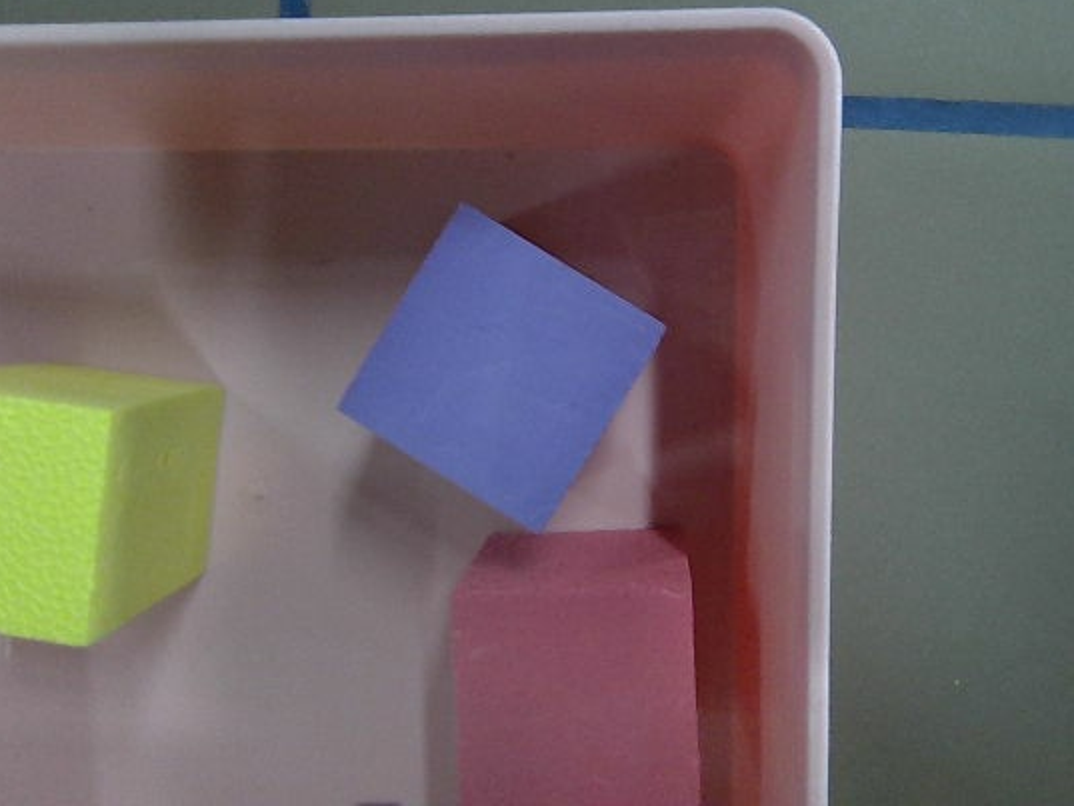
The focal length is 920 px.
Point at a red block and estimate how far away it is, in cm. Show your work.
Position in the image: (571, 621)
Endpoints: (457, 674), (693, 667)
Size in pixels = sqrt((693 - 457)**2 + (674 - 667)**2) = 236 px
Physical size ~ 5.9 cm
Depth = focal length * physical size / size in pixels = 920 * 5.9 / 236 = 23.0 cm
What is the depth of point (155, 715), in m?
0.301
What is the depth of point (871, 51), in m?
0.284
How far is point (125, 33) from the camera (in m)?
0.193
